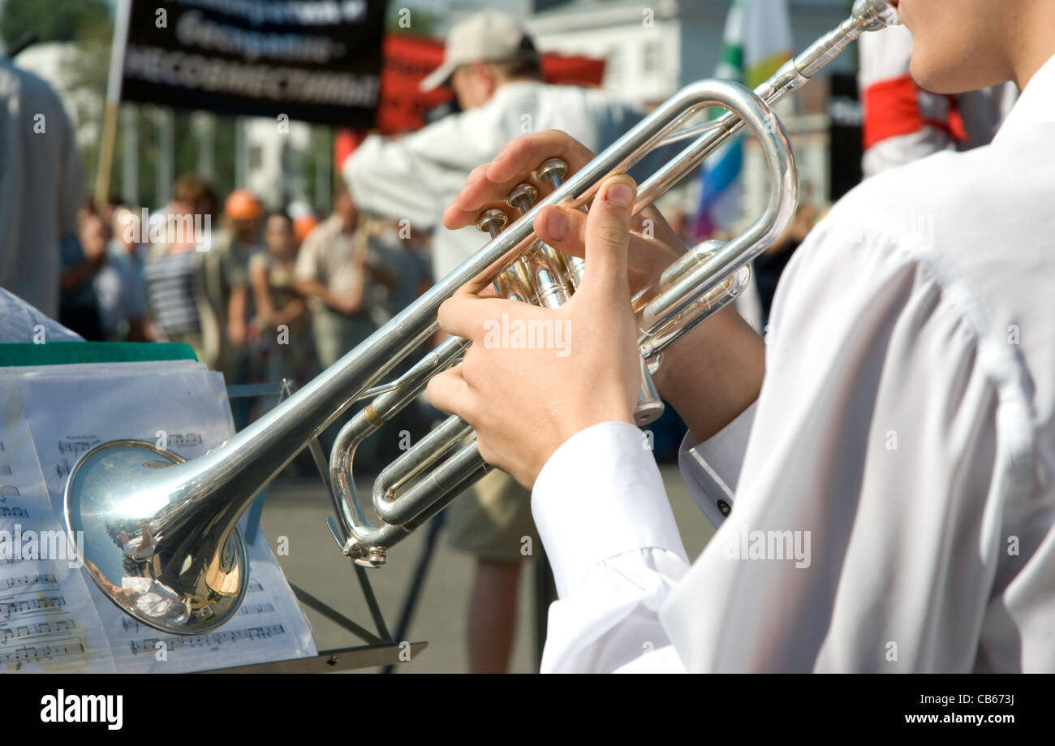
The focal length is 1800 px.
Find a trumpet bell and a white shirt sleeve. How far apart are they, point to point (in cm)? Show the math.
Trumpet bell: pixel (152, 541), depth ≈ 108.3 cm
White shirt sleeve: pixel (807, 491), depth ≈ 81.6 cm
Difference across the image ≈ 35.6 cm
Depth difference = 108.3 − 81.6 = 26.7 cm
Total distance = √(difference across the image² + depth difference²) = √(35.6² + 26.7²) = 44.5 cm
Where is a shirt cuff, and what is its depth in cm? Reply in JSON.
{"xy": [601, 502], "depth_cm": 89.0}
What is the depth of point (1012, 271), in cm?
80.6
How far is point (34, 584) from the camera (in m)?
1.02
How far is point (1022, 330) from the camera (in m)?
0.80
